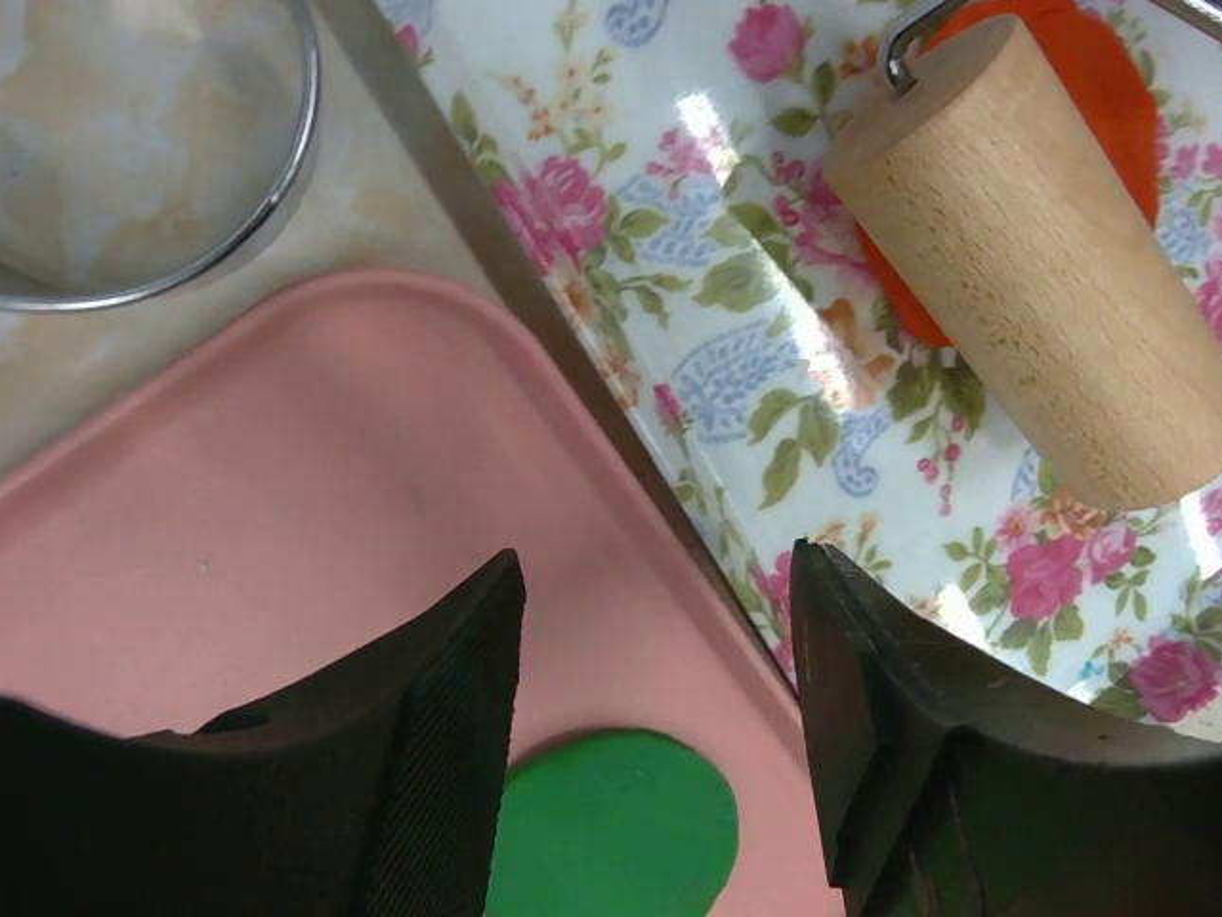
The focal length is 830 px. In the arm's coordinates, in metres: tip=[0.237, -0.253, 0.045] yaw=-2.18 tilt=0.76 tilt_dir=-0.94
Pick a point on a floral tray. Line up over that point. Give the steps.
Floral tray: pixel (646, 113)
Going straight down, the gripper lands at: (630, 530)
Gap right in the picture ~ 0.003 m
Gap up in the picture ~ 0.084 m
Picture right, in the arm's axes = (cos(yaw), sin(yaw)) = (cos(-2.18), sin(-2.18)) = (-0.572, -0.820)
Picture up, in the arm's axes = (-sin(yaw), cos(yaw)) = (0.820, -0.572)
Move = gap right * picture right + gap up * picture up = 0.003 * (-0.572, -0.820) + 0.084 * (0.820, -0.572) = (0.067, -0.051) m
Target = tip + move = (0.237, -0.253) + (0.067, -0.051) = (0.304, -0.304) m
Distance to move = sqrt(0.067**2 + (-0.051)**2) = 0.084 m
Lined up before the move (within 0.02 m)? 0.084 >= 0.02, so no
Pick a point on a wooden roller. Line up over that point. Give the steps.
Wooden roller: pixel (967, 167)
Going straight down, the gripper lands at: (630, 530)
Gap right in the picture ~ 0.047 m
Gap up in the picture ~ 0.069 m
Picture right, in the arm's axes = (cos(yaw), sin(yaw)) = (cos(-2.18), sin(-2.18)) = (-0.572, -0.820)
Picture up, in the arm's axes = (-sin(yaw), cos(yaw)) = (0.820, -0.572)
Move = gap right * picture right + gap up * picture up = 0.047 * (-0.572, -0.820) + 0.069 * (0.820, -0.572) = (0.030, -0.078) m
Target = tip + move = (0.237, -0.253) + (0.030, -0.078) = (0.267, -0.331) m
Distance to move = sqrt(0.030**2 + (-0.078)**2) = 0.084 m
Lined up before the move (within 0.02 m)? 0.084 >= 0.02, so no
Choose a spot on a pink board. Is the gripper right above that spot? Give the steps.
Pink board: pixel (365, 444)
Going straight down, the gripper lands at: (630, 530)
Gap right in the picture ~ -0.052 m
Gap up in the picture ~ 0.020 m
Picture right, in the arm's axes = (cos(yaw), sin(yaw)) = (cos(-2.18), sin(-2.18)) = (-0.572, -0.820)
Picture up, in the arm's axes = (-sin(yaw), cos(yaw)) = (0.820, -0.572)
Move = gap right * picture right + gap up * picture up = -0.052 * (-0.572, -0.820) + 0.020 * (0.820, -0.572) = (0.046, 0.031) m
Target = tip + move = (0.237, -0.253) + (0.046, 0.031) = (0.283, -0.222) m
Distance to move = sqrt(0.046**2 + 0.031**2) = 0.055 m
Lined up (within 0.02 m)? 0.055 >= 0.02, so no
